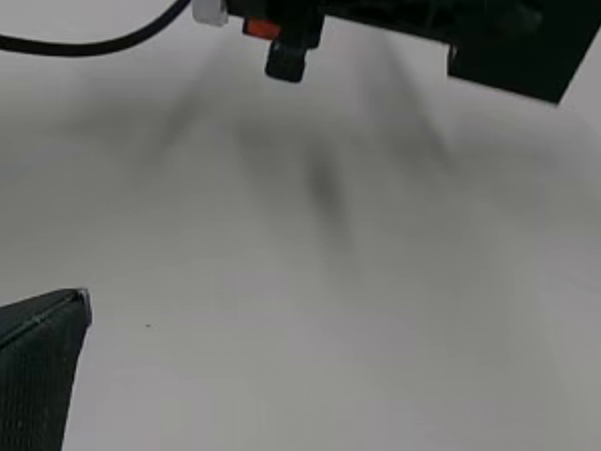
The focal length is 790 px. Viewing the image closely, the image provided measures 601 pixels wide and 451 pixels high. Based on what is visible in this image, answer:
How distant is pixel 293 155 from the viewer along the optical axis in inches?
12.58

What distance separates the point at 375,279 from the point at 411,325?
0.074 ft

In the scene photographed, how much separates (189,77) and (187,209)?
80 mm

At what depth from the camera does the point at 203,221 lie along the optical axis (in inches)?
11.54

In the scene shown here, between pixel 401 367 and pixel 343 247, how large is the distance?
5.4 centimetres

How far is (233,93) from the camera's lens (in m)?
0.34

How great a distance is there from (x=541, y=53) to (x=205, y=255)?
13.5 cm

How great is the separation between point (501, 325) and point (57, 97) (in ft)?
0.67

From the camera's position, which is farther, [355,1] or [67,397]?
[355,1]

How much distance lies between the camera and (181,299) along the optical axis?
10.58 inches

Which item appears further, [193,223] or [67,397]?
[193,223]

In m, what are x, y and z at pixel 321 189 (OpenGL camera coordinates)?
(0.008, 0.014, -0.307)

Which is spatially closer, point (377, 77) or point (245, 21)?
point (245, 21)

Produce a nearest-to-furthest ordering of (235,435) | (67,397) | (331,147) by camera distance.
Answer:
1. (67,397)
2. (235,435)
3. (331,147)

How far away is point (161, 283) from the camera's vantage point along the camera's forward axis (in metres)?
0.27

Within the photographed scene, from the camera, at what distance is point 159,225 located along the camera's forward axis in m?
0.29

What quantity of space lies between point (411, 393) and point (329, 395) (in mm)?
26

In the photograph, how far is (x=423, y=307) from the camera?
27.0cm

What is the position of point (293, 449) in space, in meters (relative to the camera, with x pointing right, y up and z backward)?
(-0.002, -0.066, -0.231)

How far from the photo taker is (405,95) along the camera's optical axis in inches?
13.78

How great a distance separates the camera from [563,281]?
11.07 inches

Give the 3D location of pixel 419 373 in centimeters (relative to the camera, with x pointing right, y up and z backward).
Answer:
(3.8, -4.7, -25.1)

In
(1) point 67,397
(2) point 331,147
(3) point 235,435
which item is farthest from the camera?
(2) point 331,147
